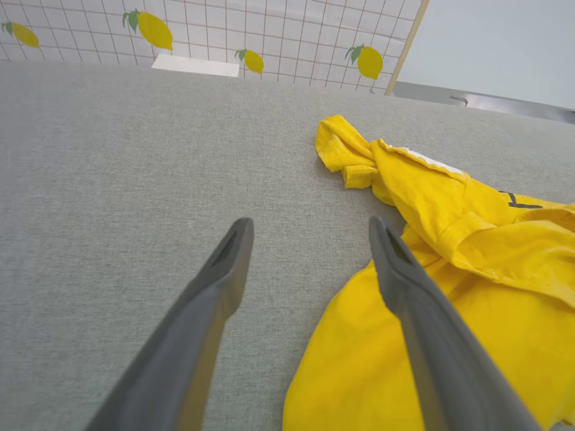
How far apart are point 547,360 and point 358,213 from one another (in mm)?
146

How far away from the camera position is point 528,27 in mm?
894

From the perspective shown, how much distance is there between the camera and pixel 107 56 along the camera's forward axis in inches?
29.35

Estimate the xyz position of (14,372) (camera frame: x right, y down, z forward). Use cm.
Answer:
(-13.8, 8.0, 14.7)

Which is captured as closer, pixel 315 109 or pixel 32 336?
pixel 32 336

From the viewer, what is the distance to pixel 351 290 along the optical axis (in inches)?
6.80

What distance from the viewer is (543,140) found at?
14.56 inches

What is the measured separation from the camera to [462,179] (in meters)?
0.21

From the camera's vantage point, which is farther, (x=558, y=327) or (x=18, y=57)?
(x=18, y=57)

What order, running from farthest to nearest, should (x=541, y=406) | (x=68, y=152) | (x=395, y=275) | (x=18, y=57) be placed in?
1. (x=18, y=57)
2. (x=68, y=152)
3. (x=541, y=406)
4. (x=395, y=275)

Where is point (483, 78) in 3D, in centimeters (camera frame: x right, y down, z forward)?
(74.8, -52.5, 104.1)

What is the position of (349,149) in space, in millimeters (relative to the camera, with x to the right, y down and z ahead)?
(53, -57, 244)

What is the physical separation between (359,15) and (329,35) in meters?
0.09

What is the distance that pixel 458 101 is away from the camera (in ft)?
3.66

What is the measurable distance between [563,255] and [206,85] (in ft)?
1.19

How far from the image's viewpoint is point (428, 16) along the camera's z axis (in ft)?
2.83

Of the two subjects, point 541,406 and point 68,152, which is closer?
point 541,406

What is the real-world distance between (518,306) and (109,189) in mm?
284

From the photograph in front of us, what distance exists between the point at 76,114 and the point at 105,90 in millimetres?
50

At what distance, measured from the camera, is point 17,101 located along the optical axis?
10.62 inches

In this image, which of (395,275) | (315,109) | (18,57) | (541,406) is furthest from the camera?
(18,57)

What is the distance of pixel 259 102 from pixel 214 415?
285mm

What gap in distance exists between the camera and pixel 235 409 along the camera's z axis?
0.501 ft
